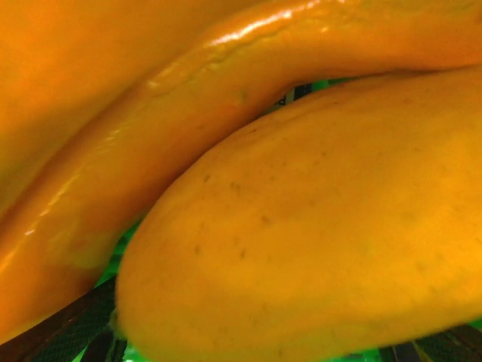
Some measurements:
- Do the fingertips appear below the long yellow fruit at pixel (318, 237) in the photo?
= yes
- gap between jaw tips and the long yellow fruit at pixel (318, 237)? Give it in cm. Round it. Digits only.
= 5
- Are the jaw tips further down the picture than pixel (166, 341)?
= no
